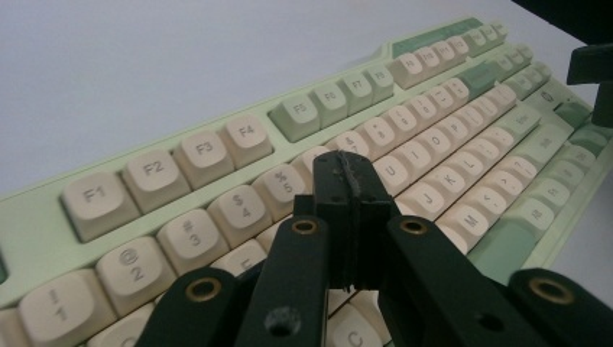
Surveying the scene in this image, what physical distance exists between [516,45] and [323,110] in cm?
19.3

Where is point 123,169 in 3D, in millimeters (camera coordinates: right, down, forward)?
(-62, -1, 106)

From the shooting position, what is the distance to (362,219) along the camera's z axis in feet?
0.250

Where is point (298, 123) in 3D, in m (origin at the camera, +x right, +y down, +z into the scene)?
(-0.004, -0.022, 0.137)

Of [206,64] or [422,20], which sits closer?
[206,64]

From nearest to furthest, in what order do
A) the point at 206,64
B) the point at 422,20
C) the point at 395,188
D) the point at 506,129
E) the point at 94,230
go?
1. the point at 94,230
2. the point at 395,188
3. the point at 506,129
4. the point at 206,64
5. the point at 422,20

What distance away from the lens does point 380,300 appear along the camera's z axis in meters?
0.077

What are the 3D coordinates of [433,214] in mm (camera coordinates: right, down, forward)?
(54, 18, 134)

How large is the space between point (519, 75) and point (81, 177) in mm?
261

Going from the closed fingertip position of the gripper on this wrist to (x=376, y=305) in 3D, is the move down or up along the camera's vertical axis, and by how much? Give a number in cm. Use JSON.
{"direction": "down", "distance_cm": 4.2}

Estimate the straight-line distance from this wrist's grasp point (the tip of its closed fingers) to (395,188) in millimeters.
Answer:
38

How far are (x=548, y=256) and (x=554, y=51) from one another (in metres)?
0.312

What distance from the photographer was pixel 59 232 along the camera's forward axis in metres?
0.097

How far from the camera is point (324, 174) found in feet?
0.295

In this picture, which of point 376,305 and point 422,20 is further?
point 422,20

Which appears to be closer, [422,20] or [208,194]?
[208,194]

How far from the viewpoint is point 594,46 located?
0.649 feet

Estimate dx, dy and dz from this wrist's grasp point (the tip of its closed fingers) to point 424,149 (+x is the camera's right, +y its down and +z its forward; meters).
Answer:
(0.047, -0.014, 0.041)

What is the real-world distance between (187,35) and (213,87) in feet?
0.179

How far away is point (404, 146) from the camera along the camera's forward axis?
15.0 cm

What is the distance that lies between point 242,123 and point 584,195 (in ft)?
0.630

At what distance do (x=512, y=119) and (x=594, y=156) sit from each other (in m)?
0.057

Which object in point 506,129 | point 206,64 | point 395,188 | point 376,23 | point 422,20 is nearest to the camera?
point 395,188

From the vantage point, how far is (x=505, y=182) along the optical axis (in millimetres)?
154

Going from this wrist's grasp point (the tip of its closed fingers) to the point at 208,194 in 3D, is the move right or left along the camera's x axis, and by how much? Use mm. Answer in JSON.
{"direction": "left", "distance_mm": 46}

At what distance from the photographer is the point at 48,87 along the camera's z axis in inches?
6.49

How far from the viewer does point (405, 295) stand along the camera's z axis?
66 mm
